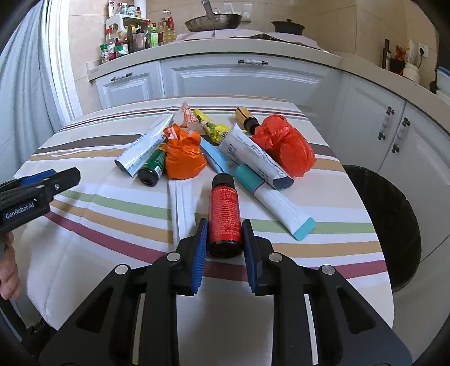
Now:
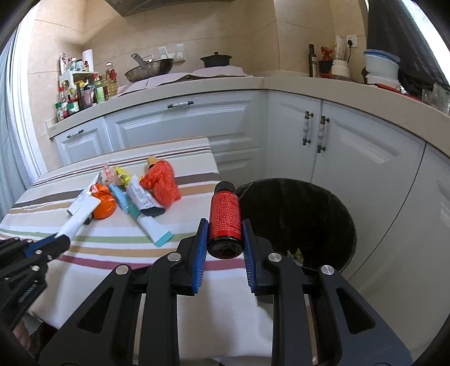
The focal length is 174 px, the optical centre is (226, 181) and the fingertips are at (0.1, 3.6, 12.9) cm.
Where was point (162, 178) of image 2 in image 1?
[295, 139]
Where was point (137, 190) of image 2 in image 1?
[253, 148]
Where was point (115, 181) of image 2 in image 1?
[196, 129]
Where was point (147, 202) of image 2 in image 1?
[275, 167]
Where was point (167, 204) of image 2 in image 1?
[298, 175]
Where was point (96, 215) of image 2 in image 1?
[170, 173]
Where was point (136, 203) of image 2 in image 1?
[260, 166]
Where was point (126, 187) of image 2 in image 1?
[223, 140]
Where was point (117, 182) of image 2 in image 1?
[200, 130]
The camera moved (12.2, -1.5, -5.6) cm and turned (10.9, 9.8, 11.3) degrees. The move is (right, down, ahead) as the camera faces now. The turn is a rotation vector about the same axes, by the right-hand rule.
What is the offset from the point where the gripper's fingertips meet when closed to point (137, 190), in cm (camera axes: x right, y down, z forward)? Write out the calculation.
In image 1: (253, 148)
Lens distortion: too large to triangulate
Depth ≈ 23.1 cm
Right of the camera ≈ -12.9 cm
Down from the camera ≈ 1.3 cm
From the fingertips = (right, down, depth) - fingertips = (-12.9, 1.3, 23.1) - (0.1, 3.6, 12.9) = (-13.0, -2.3, 10.2) cm
Would the fingertips close on that exact spot? no
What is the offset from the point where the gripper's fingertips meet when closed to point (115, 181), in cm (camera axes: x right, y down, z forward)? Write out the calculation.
In image 1: (196, 129)
Lens distortion: too large to triangulate
Depth ≈ 28.8 cm
Right of the camera ≈ -21.4 cm
Down from the camera ≈ 0.0 cm
From the fingertips = (right, down, depth) - fingertips = (-21.4, 0.0, 28.8) - (0.1, 3.6, 12.9) = (-21.5, -3.6, 15.9) cm
Would the fingertips close on that exact spot? no
